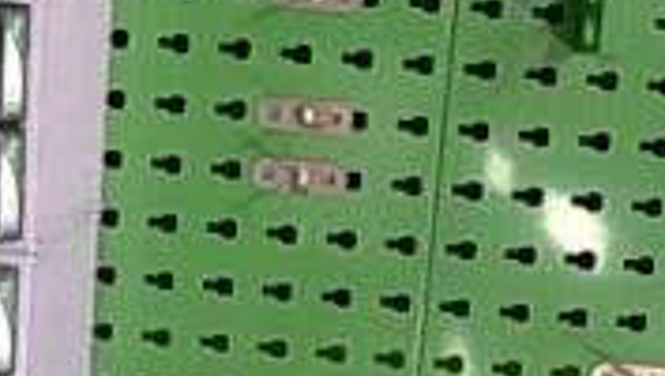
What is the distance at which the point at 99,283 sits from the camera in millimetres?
723

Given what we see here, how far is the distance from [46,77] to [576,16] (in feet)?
1.353

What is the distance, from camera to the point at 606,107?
681mm

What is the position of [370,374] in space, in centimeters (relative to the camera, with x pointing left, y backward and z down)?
(-3.3, -72.9, 16.3)

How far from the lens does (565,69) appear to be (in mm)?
676

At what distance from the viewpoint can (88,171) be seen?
0.659 meters

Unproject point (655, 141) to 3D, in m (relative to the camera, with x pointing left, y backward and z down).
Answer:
(-0.282, -0.708, -0.042)

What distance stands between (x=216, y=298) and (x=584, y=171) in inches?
13.23

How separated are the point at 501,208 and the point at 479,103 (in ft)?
0.304

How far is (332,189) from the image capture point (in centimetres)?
70.0

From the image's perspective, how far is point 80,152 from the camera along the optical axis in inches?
24.81

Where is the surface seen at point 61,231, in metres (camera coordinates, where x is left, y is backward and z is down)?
(0.200, -0.600, 0.031)

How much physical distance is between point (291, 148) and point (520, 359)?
27.2cm

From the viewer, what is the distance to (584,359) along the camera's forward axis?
72.1cm

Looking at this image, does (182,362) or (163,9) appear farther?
(182,362)

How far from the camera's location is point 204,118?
2.270ft

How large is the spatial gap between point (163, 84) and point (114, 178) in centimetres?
9.2

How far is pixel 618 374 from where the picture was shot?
722 mm

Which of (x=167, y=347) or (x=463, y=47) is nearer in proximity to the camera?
(x=463, y=47)

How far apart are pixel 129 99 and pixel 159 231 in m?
0.117
